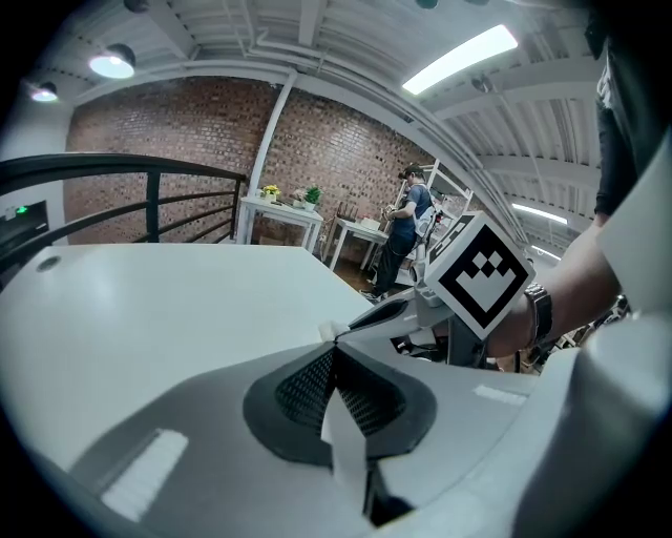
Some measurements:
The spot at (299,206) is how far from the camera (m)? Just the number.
1.66
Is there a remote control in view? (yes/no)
no
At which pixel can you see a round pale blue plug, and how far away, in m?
no round pale blue plug in view
